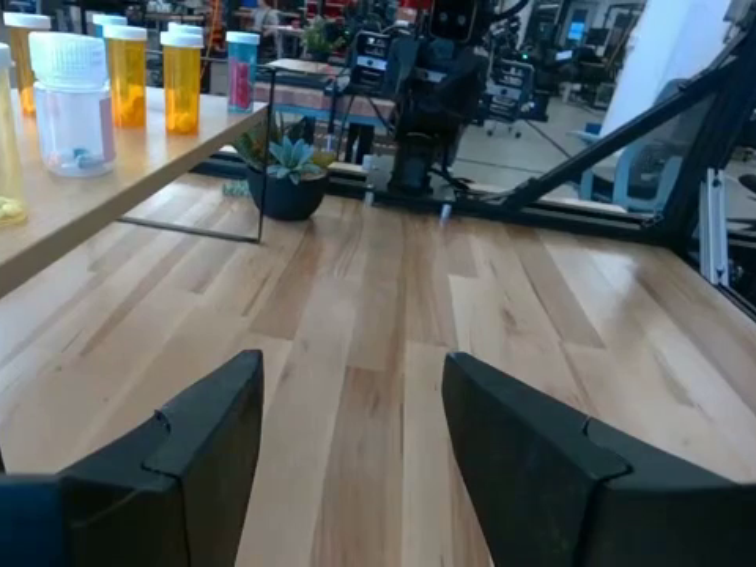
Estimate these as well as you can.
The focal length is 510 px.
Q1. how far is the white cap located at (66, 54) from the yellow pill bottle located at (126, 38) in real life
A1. The distance is about 11.5 centimeters.

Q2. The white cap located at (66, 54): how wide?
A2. About 2.2 centimeters, judging by the image.

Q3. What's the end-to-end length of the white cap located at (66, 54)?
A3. Around 3.1 centimeters long.

